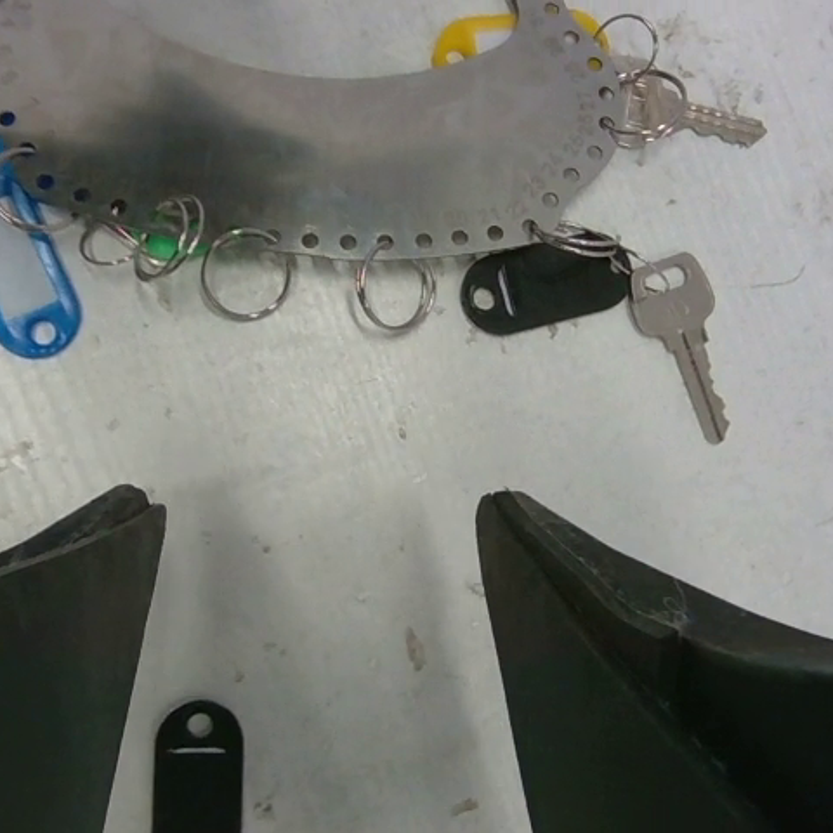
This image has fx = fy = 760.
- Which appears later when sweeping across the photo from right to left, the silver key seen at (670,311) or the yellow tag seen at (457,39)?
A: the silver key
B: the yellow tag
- B: the yellow tag
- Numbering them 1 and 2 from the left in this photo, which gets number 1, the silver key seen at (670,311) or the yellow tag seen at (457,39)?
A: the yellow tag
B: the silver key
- A: the yellow tag
